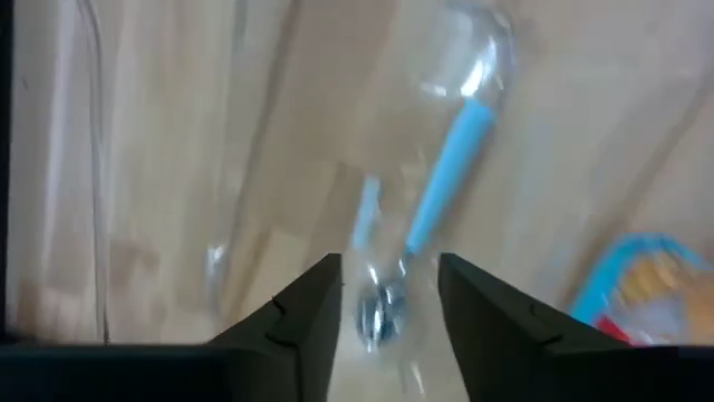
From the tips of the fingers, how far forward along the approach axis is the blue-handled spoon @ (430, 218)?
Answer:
Approx. 4.1 inches.
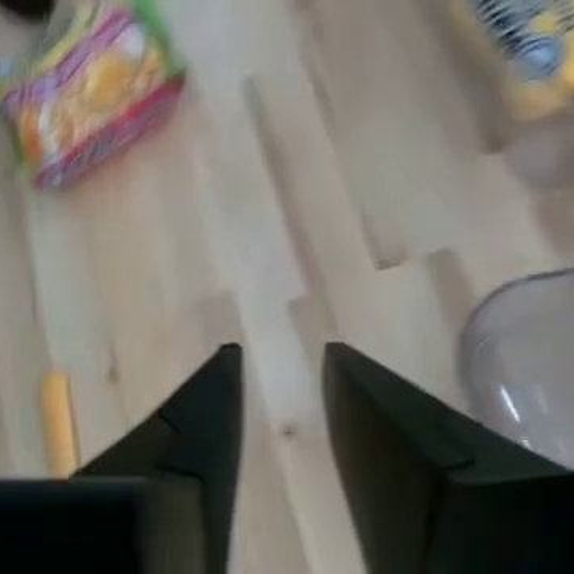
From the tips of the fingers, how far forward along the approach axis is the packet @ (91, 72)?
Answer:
Approx. 10.3 inches.
